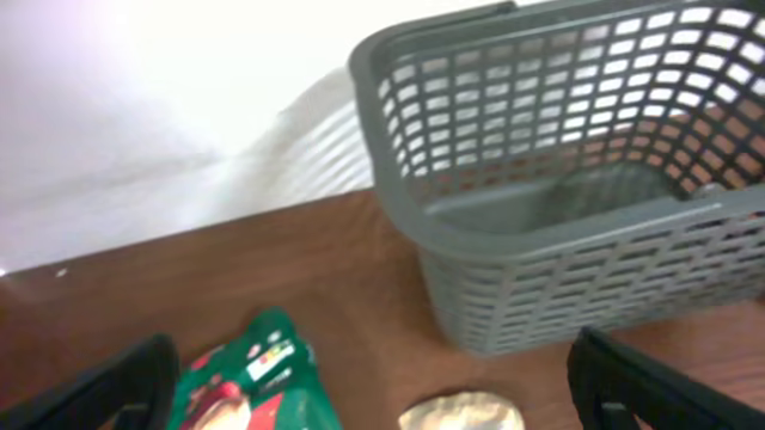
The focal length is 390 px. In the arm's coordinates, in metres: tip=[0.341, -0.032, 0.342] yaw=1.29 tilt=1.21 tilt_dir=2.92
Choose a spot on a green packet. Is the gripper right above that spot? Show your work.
Green packet: at (248, 388)
Spot straight below the gripper: below the image
Gap right in the image ≈ -0.172 m
Gap up in the image ≈ 0.092 m
Image right, in the arm's axes = (cos(yaw), sin(yaw)) = (cos(1.29), sin(1.29)) = (0.277, 0.961)
Image up, in the arm's axes = (-sin(yaw), cos(yaw)) = (-0.961, 0.277)
Move = gap right × image right + gap up × image up = -0.172 × (0.277, 0.961) + 0.092 × (-0.961, 0.277) = (-0.136, -0.140) m
Goal = tip + move = (0.341, -0.032) + (-0.136, -0.140) = (0.205, -0.172) m
Distance to move = √((-0.136)² + (-0.140)²) = 0.195 m
Lined up (within 0.02 m)? 0.195 ≥ 0.02, so no
